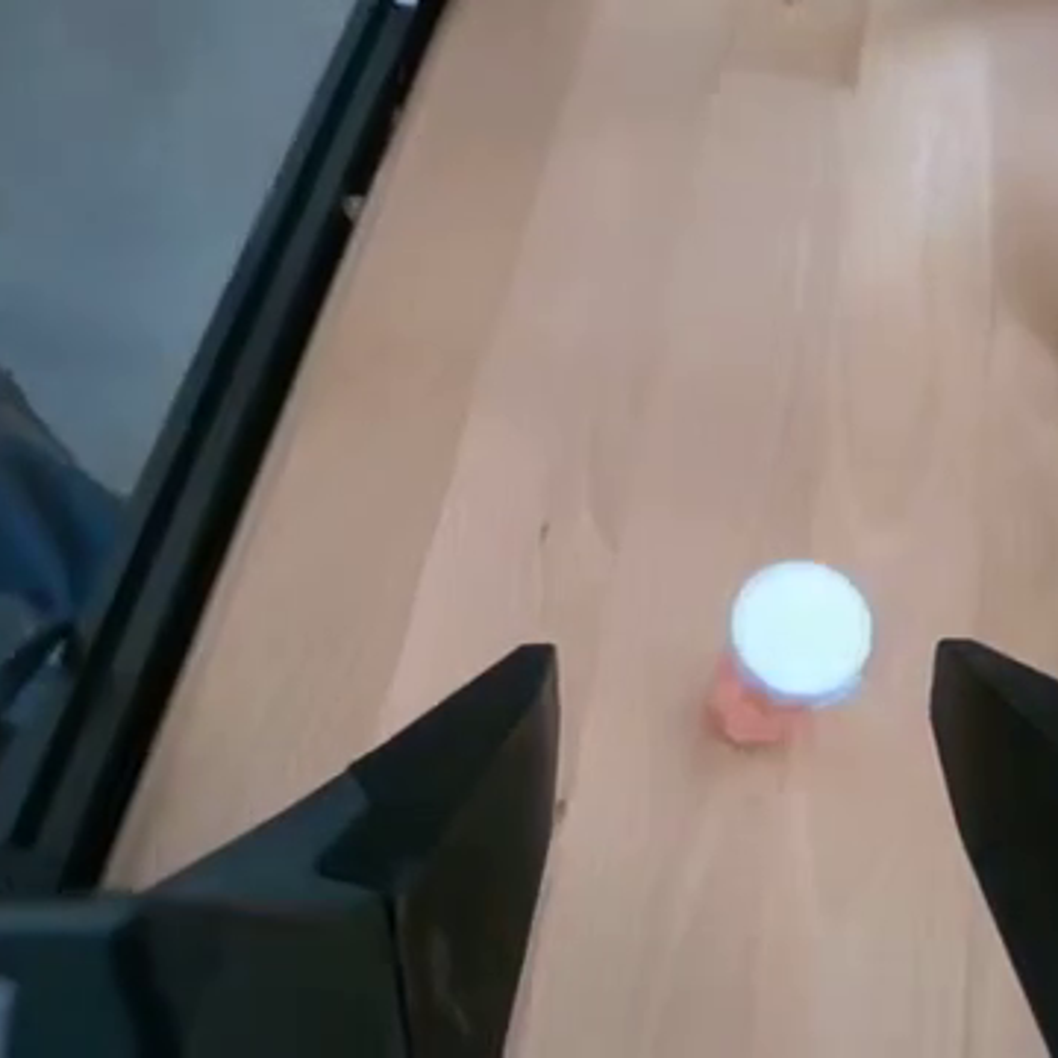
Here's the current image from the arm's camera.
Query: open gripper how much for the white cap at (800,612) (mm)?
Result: It measures about 26 millimetres.
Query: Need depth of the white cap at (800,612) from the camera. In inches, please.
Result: 7.0 inches, roughly.
